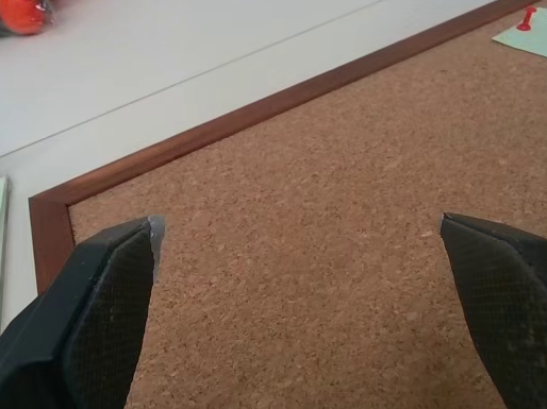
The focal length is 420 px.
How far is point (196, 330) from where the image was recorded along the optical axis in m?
0.152

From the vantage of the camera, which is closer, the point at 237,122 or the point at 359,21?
the point at 237,122

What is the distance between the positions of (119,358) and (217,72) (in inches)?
10.14

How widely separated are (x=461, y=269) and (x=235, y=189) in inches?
4.80

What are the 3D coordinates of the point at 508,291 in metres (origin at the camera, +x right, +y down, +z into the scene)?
(0.042, 0.015, 0.076)

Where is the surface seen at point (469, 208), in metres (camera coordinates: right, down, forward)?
(0.078, 0.002, 0.169)

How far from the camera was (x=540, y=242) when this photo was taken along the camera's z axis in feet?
0.250

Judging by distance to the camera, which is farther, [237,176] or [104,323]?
[237,176]

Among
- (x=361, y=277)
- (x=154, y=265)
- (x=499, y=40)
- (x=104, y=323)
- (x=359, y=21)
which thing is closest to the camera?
(x=104, y=323)

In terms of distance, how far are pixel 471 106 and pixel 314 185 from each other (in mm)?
93

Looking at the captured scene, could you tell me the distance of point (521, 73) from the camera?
22.4 cm

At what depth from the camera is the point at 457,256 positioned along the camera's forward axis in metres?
0.096

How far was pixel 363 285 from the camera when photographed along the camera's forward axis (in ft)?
0.505

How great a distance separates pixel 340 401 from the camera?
0.129m

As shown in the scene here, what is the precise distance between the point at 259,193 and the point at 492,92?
132mm

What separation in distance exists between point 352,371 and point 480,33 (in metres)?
0.227

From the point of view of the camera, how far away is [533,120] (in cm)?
19.8

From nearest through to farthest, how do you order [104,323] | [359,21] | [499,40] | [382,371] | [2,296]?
[104,323]
[382,371]
[2,296]
[499,40]
[359,21]

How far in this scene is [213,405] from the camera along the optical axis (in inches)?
5.27

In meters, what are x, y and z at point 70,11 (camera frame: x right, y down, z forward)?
(-0.215, -0.205, 0.437)

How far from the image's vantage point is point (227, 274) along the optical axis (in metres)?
0.167

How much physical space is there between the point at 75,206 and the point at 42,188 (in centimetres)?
4.4

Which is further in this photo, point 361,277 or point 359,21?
point 359,21
